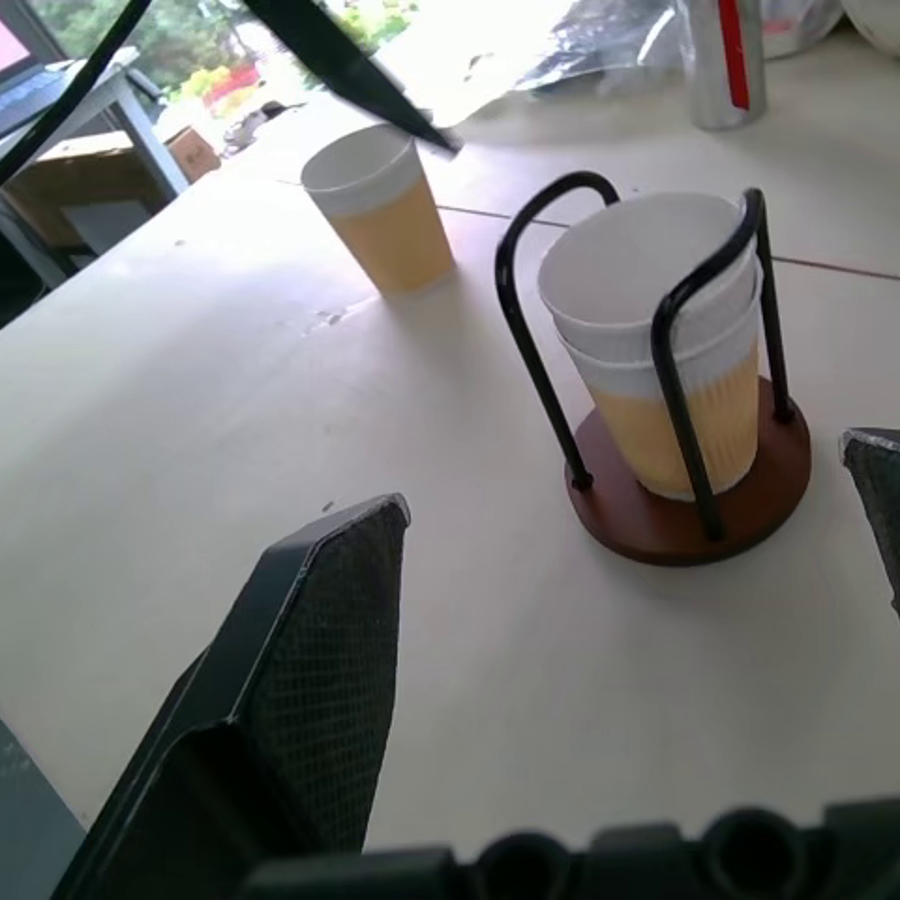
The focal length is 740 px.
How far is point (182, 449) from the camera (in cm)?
42.0
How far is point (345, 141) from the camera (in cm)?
45.2
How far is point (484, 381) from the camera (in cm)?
38.1
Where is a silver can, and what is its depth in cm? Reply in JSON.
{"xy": [722, 57], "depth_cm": 45.4}
